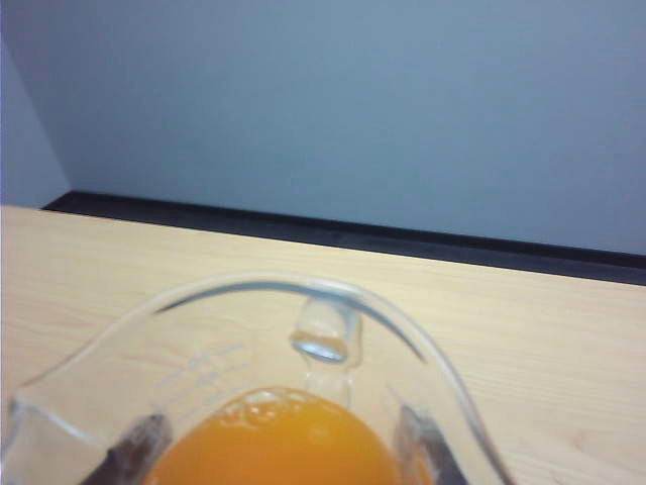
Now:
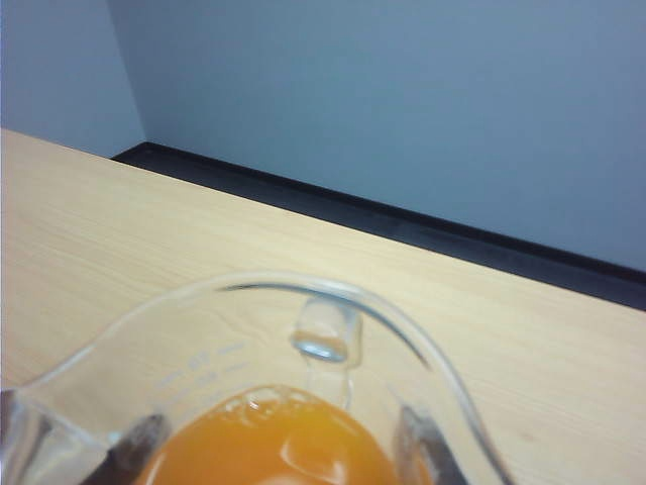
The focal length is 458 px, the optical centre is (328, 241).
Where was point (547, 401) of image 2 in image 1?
[465, 374]
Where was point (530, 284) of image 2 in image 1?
[444, 266]
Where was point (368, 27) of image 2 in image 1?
[282, 49]
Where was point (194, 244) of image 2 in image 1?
[104, 277]
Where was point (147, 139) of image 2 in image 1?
[73, 188]
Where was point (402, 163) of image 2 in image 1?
[337, 176]
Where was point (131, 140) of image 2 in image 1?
[55, 192]
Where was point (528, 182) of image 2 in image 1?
[457, 179]
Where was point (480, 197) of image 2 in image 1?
[416, 200]
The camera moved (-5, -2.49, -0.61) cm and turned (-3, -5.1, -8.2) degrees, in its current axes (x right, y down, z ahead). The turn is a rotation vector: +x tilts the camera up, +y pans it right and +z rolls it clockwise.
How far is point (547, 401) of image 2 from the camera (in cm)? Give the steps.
Match in image 1: (465, 374)
Lens distortion: small
Without the rotation = (465, 374) rotated by (3, 5.1, 8.2) degrees = (489, 373)
Parallax in x = 489 − 547 = -58 px
Pixels from centre = 489 − 328 = 161 px
Depth = (focal length × move right − pixels from centre × move ahead) / parallax = (458 × (-5) − 161 × (-0.61)) / (-58) = (-2290 − (-98.21)) / (-58) = -2191.79 / (-58) = 37.8 cm
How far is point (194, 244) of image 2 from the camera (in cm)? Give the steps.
Match in image 1: (104, 277)
Lens distortion: small
Without the rotation = (104, 277) rotated by (3, 5.1, 8.2) degrees = (152, 224)
Parallax in x = 152 − 194 = -42 px
Pixels from centre = 152 − 328 = -176 px
Depth = (focal length × move right − pixels from centre × move ahead) / parallax = (458 × (-5) − (-176) × (-0.61)) / (-42) = (-2290 − 107.36) / (-42) = -2397.36 / (-42) = 57.1 cm
